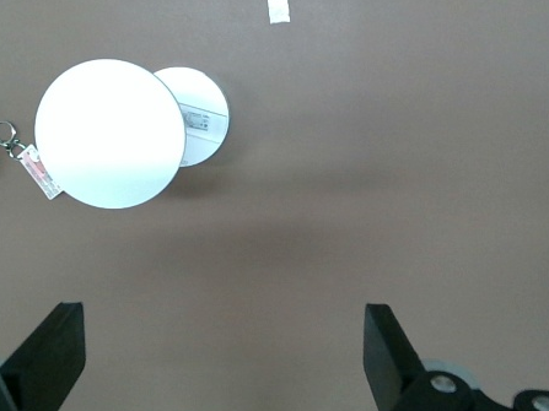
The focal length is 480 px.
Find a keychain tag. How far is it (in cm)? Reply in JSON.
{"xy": [28, 157], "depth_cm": 59.6}
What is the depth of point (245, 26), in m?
0.58
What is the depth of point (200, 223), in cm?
61.1
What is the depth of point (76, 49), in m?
0.58
